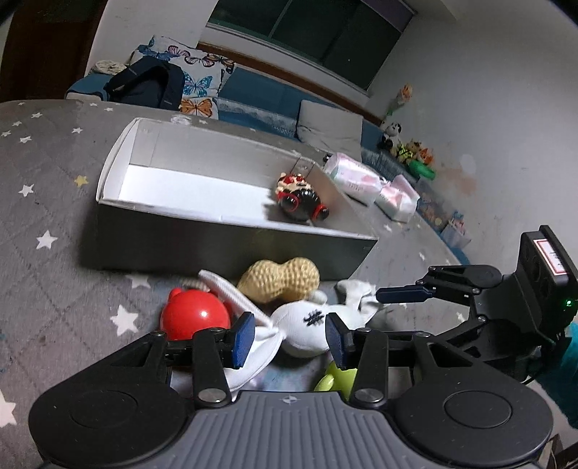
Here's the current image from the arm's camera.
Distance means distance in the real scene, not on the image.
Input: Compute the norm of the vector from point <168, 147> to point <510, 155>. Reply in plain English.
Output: A string stretched from point <168, 147> to point <510, 155> would measure 229.1 centimeters.
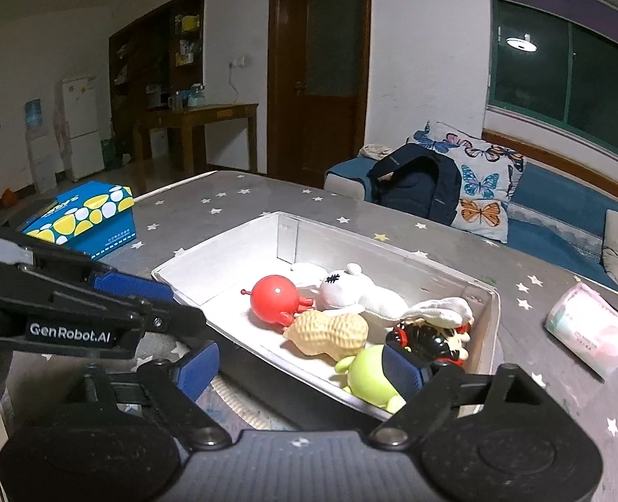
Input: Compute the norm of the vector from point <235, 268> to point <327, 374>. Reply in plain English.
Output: A string stretched from point <235, 268> to point <327, 374> would measure 17.0 centimeters.
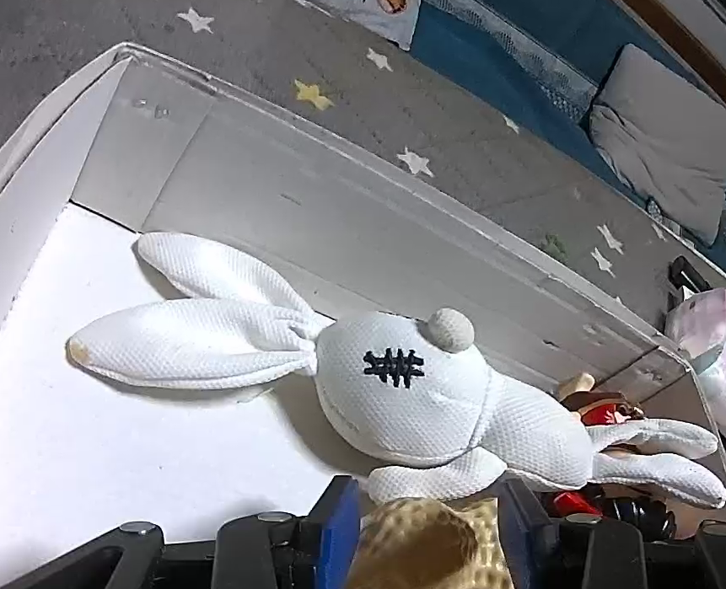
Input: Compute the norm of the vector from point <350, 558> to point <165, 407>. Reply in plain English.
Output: A string stretched from point <350, 558> to point <165, 407> would measure 8.5 centimeters.
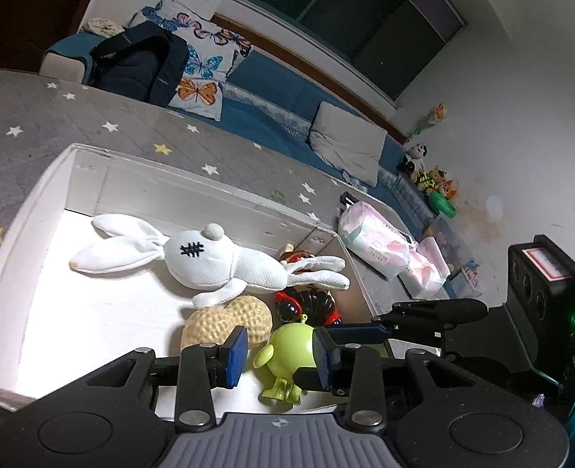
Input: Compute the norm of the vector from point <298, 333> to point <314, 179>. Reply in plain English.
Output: A string stretched from point <298, 333> to point <314, 179> would measure 42.7 centimeters.
